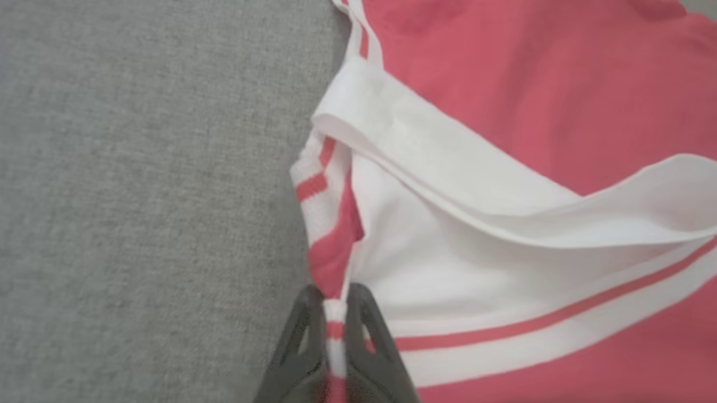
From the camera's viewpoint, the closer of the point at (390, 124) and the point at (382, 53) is the point at (390, 124).
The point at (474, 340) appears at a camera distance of 0.13 meters.
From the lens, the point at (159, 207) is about 0.12 meters away.
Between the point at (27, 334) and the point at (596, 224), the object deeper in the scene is the point at (596, 224).
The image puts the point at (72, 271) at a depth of 0.11 meters.
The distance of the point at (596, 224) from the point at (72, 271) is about 0.17 meters.
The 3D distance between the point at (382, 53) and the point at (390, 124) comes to 0.04 meters.
